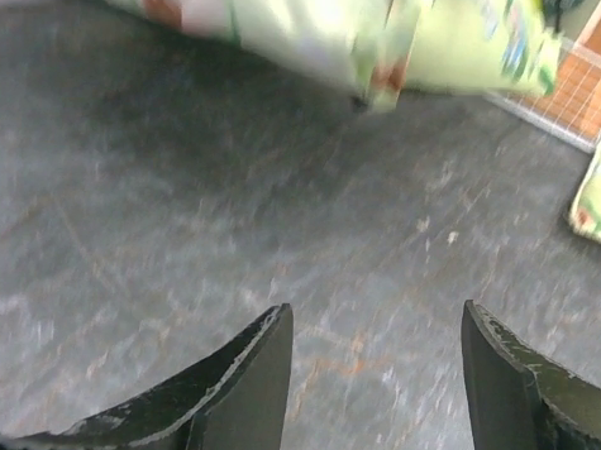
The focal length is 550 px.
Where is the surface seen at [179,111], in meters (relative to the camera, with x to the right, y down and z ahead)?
(-0.092, -0.088, 0.448)

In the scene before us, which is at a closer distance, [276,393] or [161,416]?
[161,416]

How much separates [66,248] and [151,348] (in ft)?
0.288

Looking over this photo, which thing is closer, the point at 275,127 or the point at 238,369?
the point at 238,369

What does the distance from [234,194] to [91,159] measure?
10.0 cm

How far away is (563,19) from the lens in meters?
0.477

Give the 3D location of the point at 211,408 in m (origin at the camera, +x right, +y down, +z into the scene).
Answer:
(-0.013, 0.027, 0.082)

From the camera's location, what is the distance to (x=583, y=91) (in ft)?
1.744

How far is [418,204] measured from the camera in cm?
42.6

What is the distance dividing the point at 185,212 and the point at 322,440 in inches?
7.07

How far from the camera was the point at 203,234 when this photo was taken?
15.09 inches

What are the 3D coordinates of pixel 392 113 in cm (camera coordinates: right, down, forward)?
(8.3, -10.0, 48.6)

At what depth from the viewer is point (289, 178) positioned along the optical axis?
1.388 ft

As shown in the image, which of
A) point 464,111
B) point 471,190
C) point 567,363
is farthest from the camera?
point 464,111

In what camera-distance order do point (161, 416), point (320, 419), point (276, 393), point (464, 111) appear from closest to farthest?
point (161, 416) < point (276, 393) < point (320, 419) < point (464, 111)

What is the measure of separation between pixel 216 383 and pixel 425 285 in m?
0.306

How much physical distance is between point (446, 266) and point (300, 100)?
0.193 m

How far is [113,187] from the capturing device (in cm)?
39.7

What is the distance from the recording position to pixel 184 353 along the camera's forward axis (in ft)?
1.086

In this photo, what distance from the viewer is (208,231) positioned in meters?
0.385

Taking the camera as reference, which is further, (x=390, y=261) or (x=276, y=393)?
(x=390, y=261)

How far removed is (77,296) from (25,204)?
0.257 ft

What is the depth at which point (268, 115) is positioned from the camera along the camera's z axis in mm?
461
